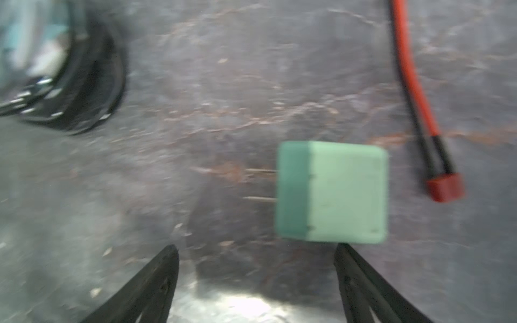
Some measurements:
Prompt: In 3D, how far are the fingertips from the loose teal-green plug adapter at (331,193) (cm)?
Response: 5.1 cm

